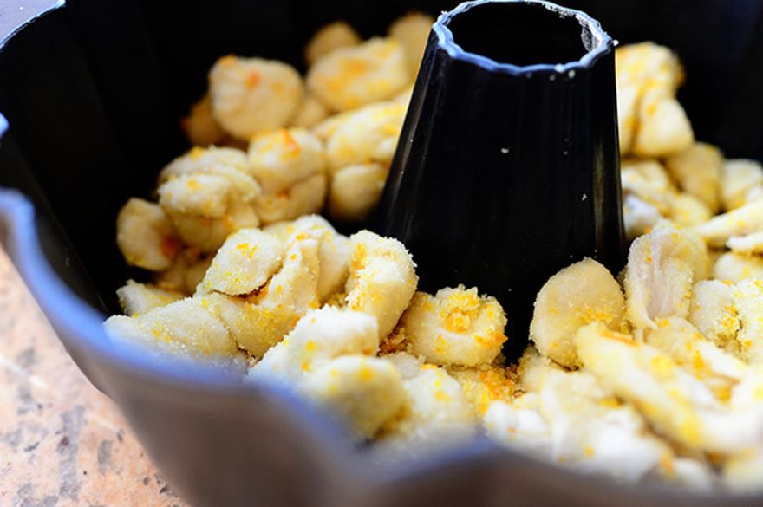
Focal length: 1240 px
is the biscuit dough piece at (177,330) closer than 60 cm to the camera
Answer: yes
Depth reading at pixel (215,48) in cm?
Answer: about 42.6 cm
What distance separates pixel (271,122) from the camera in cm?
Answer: about 40.7 cm
